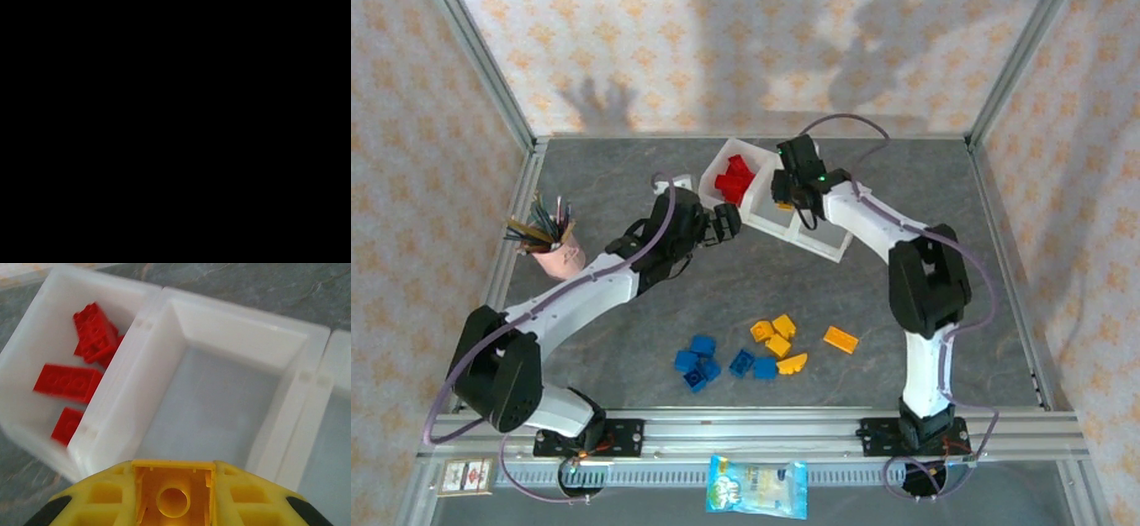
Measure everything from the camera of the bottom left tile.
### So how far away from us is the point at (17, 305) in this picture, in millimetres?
That's 322 millimetres.

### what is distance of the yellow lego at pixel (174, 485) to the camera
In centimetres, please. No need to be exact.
Somewhere near 8 centimetres.

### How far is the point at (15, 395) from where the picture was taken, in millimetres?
Around 207 millimetres.

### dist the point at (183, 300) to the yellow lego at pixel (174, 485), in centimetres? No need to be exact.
Close to 13 centimetres.

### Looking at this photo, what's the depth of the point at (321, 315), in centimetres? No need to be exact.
Approximately 21 centimetres.

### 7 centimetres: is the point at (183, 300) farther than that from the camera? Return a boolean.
True

